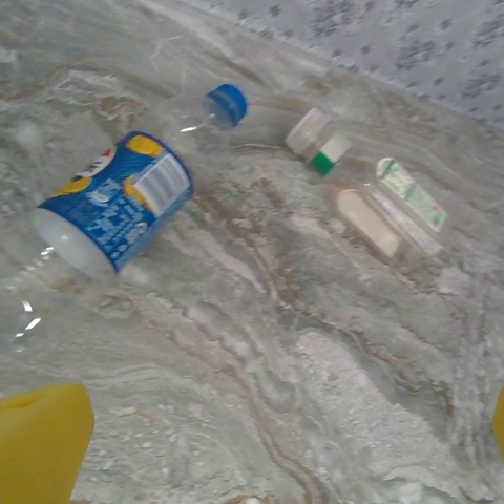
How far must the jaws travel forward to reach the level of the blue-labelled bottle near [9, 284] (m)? The blue-labelled bottle near [9, 284] is 0.14 metres ahead.
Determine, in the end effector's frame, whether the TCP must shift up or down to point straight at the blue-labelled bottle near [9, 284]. Move down.
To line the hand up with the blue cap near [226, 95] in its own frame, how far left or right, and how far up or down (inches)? Shift 2 inches left and 2 inches up.
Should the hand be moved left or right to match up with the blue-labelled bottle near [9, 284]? For the blue-labelled bottle near [9, 284], it's left.
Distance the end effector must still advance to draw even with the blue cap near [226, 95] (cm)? Around 26 centimetres forward.
